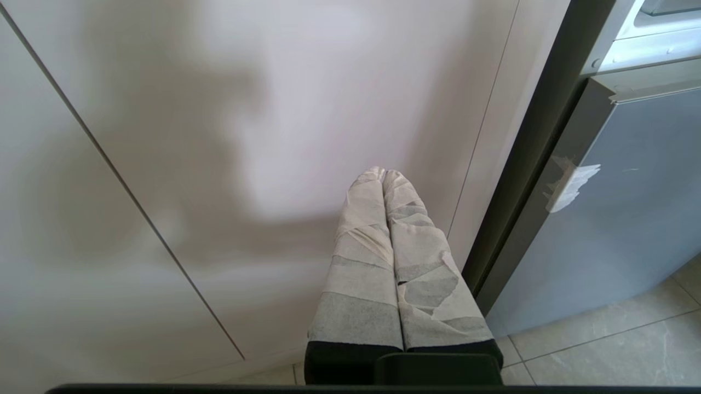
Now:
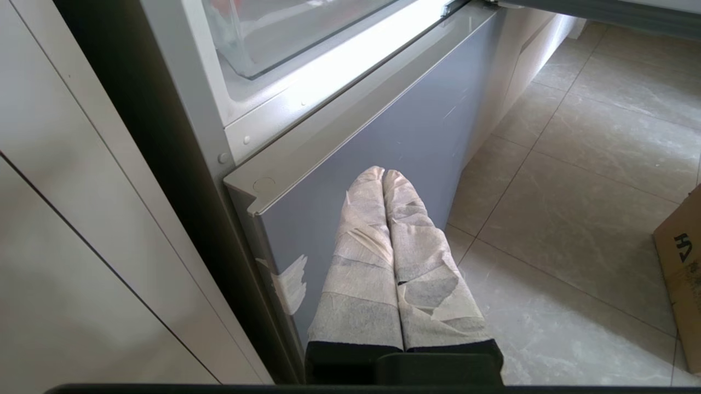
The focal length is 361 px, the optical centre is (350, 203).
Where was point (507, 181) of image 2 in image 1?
hidden
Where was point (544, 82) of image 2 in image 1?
hidden
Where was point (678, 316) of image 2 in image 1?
out of view
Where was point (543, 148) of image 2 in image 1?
hidden
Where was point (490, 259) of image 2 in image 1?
hidden
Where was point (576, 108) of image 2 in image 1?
hidden
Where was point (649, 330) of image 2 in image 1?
out of view
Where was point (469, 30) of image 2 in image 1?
hidden
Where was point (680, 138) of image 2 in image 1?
out of view
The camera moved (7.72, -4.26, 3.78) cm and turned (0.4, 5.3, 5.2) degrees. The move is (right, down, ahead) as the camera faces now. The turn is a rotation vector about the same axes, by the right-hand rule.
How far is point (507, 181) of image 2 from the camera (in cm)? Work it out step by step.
In image 1: hidden, so can't triangulate
Estimated depth ~ 142.1 cm
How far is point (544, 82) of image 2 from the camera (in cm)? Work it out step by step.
In image 1: hidden, so can't triangulate
Estimated depth ~ 180.6 cm
